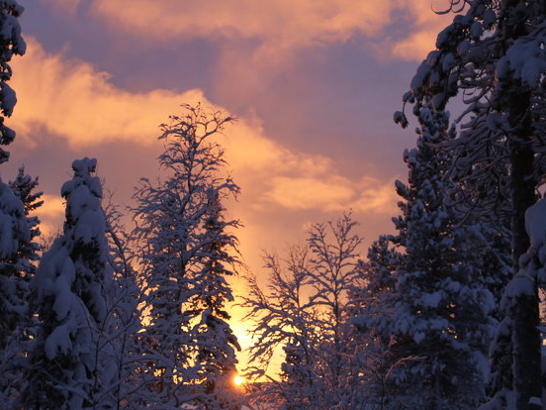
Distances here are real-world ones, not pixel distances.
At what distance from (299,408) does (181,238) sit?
24.8 feet

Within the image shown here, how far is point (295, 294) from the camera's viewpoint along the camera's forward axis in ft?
92.4

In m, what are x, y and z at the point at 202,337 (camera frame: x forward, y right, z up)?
(26.63, -2.66, -4.92)

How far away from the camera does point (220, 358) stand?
2904 cm

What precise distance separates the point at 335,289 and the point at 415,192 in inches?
308

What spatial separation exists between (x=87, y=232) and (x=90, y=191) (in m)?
1.05

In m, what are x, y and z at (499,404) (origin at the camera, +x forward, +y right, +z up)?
(10.99, 3.42, -3.01)

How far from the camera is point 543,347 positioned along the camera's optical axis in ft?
39.5

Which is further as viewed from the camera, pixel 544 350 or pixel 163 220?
pixel 163 220

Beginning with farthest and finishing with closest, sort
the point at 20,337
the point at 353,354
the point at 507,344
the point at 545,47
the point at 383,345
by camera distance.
the point at 383,345 → the point at 353,354 → the point at 20,337 → the point at 507,344 → the point at 545,47

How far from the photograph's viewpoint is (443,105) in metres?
10.7

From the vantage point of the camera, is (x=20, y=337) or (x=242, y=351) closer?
(x=20, y=337)

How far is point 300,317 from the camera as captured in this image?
26270 mm

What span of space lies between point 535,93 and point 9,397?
22.2 metres

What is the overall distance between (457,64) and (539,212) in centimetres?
266

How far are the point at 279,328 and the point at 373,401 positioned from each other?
4.55 m

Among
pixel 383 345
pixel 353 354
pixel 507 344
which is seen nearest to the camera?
pixel 507 344

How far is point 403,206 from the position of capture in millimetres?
34676

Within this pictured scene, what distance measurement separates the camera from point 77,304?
15988mm

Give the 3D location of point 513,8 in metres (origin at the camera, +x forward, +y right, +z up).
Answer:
(10.35, 3.51, 2.88)

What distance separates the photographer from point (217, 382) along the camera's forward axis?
3006cm

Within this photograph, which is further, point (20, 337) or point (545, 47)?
point (20, 337)

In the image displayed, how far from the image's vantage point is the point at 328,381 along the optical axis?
982 inches
